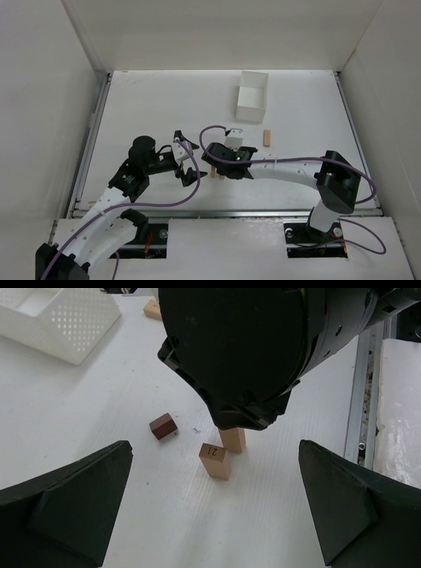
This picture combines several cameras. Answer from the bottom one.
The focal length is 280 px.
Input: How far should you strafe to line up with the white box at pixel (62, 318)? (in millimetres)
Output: 209 left
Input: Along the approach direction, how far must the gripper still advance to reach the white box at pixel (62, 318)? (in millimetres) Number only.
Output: 256
